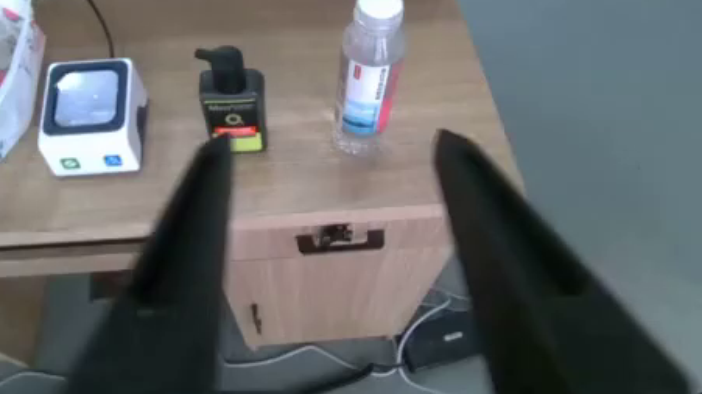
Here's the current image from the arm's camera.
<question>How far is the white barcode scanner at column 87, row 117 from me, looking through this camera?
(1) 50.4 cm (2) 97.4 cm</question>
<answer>(1)</answer>
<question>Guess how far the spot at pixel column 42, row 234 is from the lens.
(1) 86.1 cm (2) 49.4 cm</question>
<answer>(2)</answer>
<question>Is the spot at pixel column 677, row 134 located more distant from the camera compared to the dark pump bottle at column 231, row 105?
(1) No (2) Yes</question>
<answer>(2)</answer>
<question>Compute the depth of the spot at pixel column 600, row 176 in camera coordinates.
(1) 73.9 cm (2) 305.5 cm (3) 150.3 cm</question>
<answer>(3)</answer>
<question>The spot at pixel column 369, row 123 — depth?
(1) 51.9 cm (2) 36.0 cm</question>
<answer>(1)</answer>
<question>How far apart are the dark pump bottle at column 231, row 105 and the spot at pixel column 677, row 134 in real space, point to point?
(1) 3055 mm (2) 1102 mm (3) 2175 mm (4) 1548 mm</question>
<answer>(4)</answer>
